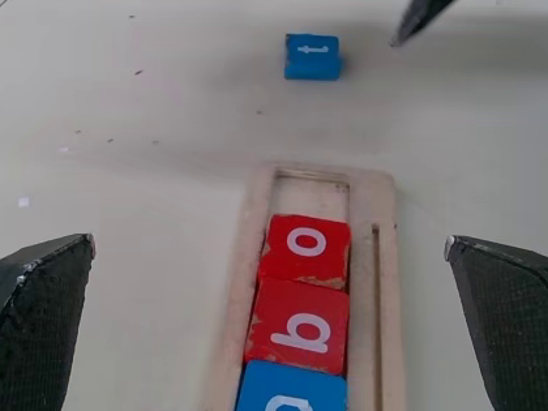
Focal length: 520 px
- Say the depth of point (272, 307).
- 6.8 inches
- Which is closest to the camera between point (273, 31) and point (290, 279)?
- Point (290, 279)
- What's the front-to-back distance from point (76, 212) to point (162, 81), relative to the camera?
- 2.7 inches
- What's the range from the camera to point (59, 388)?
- 3.1 inches
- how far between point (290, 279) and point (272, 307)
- 0.5 inches
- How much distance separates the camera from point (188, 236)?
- 7.7 inches
